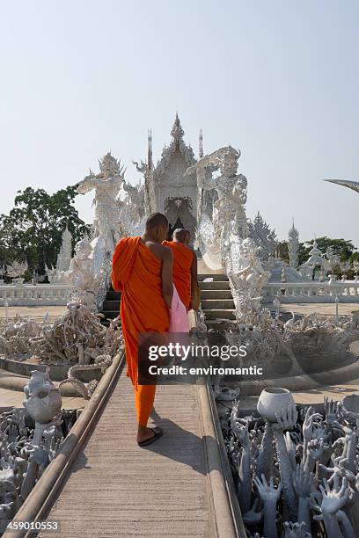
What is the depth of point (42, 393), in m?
3.12
